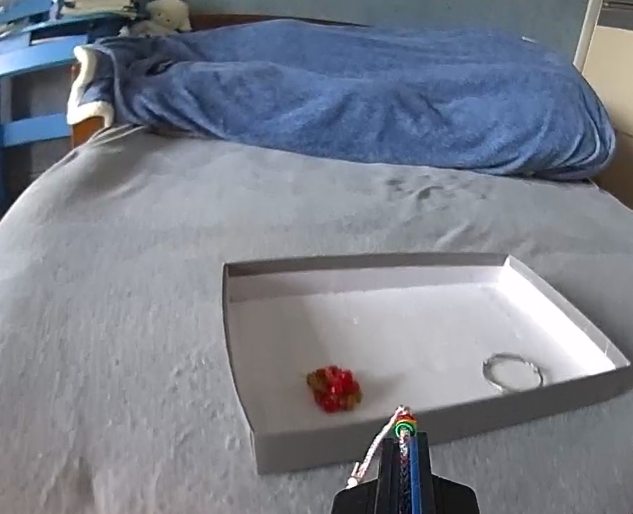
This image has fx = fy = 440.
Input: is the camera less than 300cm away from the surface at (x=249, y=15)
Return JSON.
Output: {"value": true}
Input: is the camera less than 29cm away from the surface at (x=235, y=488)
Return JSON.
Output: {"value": true}
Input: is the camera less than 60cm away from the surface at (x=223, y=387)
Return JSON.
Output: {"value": true}
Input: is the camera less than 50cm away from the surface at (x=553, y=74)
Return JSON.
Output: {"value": false}
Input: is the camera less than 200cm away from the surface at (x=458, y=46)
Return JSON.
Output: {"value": true}
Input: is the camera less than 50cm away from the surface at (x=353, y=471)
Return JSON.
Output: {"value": true}
